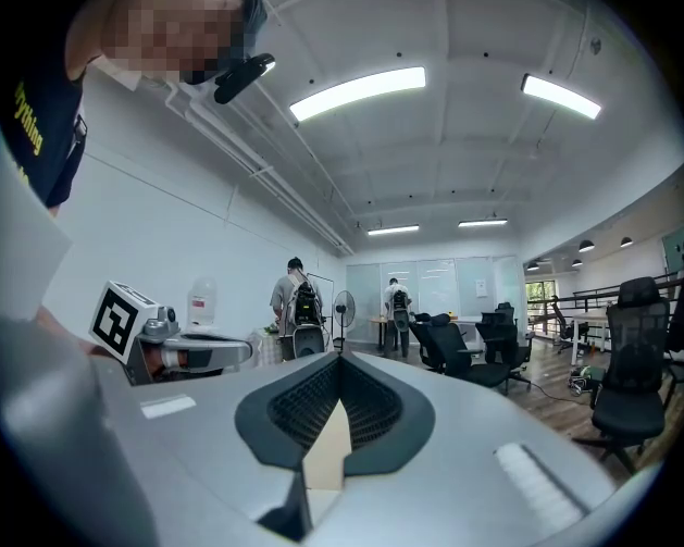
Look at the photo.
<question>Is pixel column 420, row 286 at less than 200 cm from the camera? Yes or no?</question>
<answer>No.</answer>
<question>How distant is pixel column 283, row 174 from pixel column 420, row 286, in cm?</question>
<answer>422.1 cm.</answer>
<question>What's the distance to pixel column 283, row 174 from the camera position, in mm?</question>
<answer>2596 mm.</answer>
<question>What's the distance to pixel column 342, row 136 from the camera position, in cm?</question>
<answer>217.0 cm.</answer>
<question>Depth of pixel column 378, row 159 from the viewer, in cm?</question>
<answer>258.5 cm.</answer>
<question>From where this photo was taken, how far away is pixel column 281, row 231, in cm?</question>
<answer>281.1 cm.</answer>
